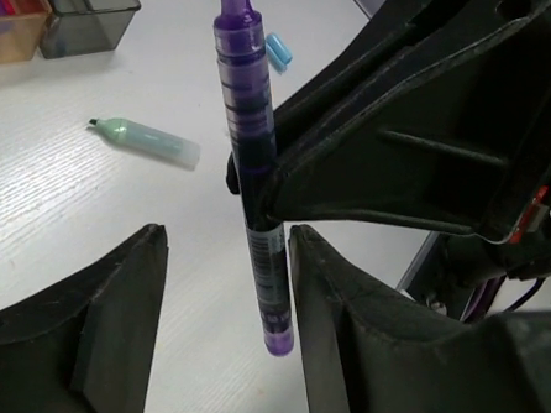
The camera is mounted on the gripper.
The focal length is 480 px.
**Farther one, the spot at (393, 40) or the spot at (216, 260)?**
spot at (216, 260)

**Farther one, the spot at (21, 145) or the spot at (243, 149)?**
spot at (21, 145)

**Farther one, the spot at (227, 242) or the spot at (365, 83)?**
spot at (227, 242)

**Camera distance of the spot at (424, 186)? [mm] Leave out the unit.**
150

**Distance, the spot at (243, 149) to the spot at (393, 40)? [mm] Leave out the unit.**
54

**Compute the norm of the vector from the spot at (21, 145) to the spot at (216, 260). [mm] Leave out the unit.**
187

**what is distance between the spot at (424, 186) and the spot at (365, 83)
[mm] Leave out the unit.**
46

